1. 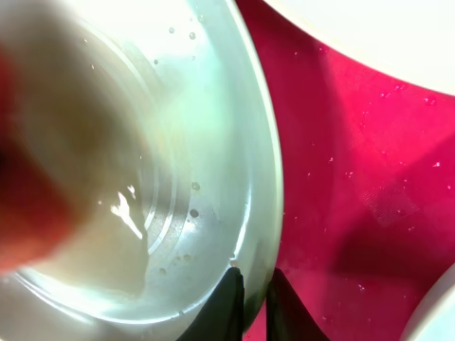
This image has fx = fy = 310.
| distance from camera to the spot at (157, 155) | 4.1 in. |
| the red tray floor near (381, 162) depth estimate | 3.3 in. |
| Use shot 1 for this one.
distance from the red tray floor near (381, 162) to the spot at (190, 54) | 2.5 in. |
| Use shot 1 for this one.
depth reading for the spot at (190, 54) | 3.5 in. |
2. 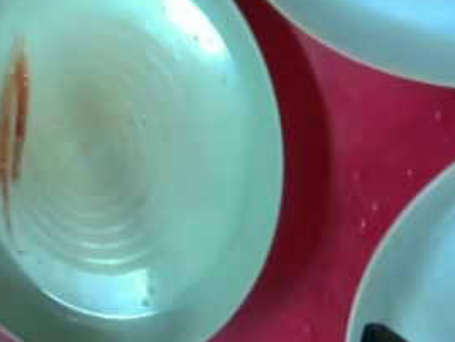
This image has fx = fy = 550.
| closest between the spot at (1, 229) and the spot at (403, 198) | The spot at (403, 198). |
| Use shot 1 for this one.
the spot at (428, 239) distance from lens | 3.3 in. |
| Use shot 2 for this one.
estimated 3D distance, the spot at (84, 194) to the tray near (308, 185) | 3.9 in. |
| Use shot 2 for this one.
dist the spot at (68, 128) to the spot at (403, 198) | 5.4 in. |
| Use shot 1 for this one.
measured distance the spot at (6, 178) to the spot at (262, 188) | 3.8 in. |
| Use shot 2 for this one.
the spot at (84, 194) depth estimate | 9.4 in. |
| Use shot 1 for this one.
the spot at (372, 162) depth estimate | 3.3 in. |
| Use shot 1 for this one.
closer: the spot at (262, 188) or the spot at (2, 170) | The spot at (262, 188). |
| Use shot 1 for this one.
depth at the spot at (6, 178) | 4.8 in. |
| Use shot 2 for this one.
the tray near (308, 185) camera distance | 8.0 in. |
